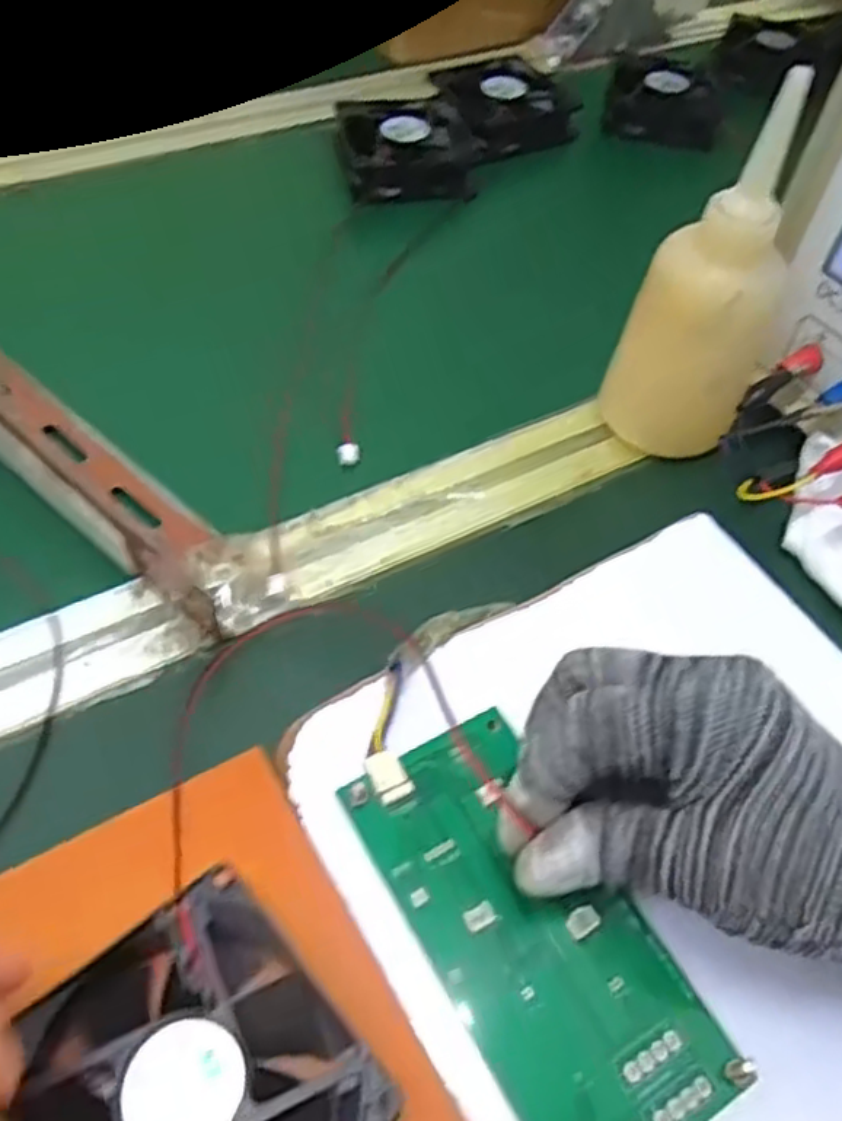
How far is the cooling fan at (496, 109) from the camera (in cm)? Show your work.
Opposite edges: (431, 75), (576, 134)
Real span ≈ 10.6 cm
Span in the image = √((576 − 431)² + (134 − 75)²) = 157 px
Focal length ≈ 900 px
Distance = focal length × real span / span in the image = 900 × 10.6 / 157 = 60.8 cm
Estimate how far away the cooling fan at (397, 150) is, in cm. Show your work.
Opposite edges: (336, 150), (475, 150)
Real span ≈ 8.8 cm
Span in the image = 475 − 336 = 139 px
Distance = focal length × real span / span in the image = 900 × 8.8 / 139 = 57.0 cm
